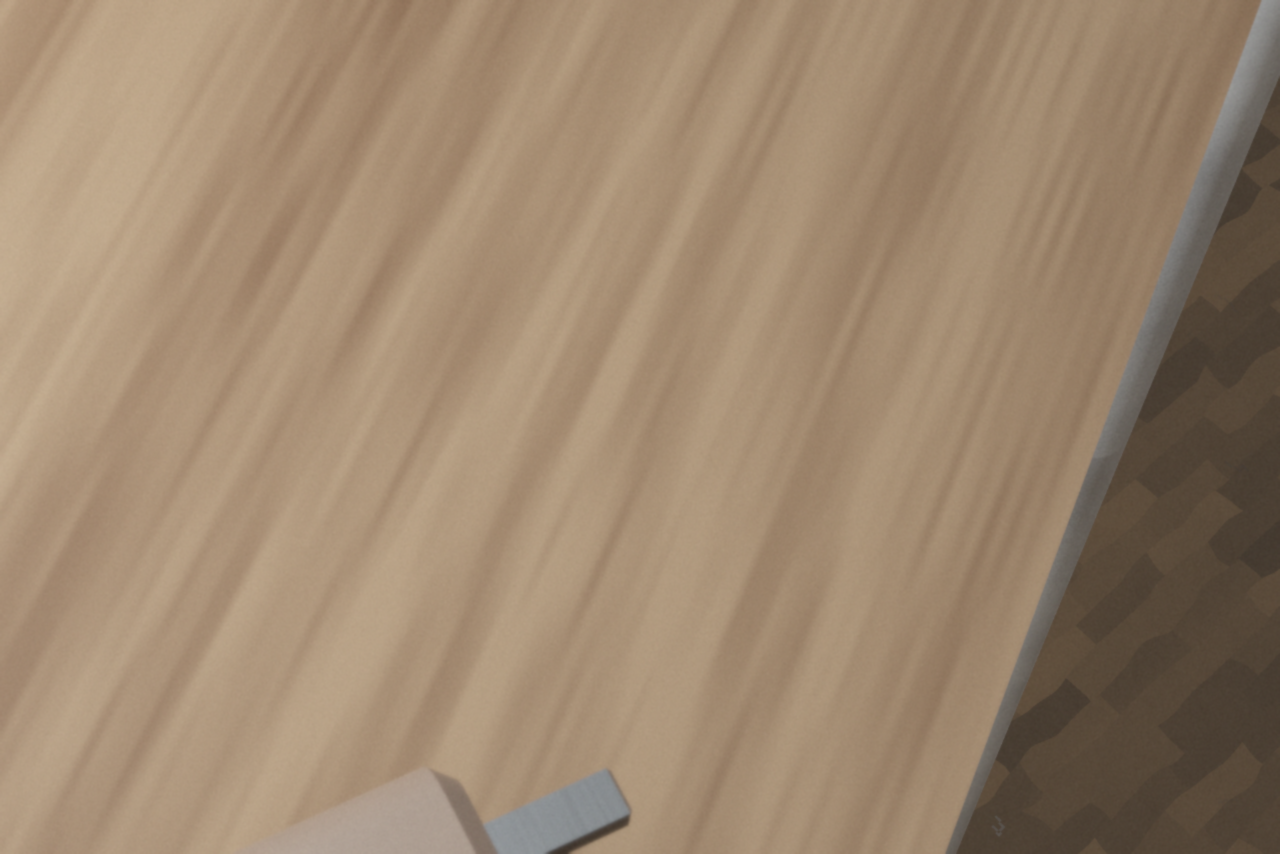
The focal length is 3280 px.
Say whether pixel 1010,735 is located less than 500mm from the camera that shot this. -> no
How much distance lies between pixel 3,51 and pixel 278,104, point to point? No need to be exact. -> approximately 38mm
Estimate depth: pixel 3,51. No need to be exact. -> approximately 439mm
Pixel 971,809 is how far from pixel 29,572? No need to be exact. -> approximately 587mm
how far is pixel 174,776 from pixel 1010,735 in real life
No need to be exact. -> approximately 686mm
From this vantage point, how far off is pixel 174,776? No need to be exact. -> approximately 393mm
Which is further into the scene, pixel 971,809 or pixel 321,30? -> pixel 971,809
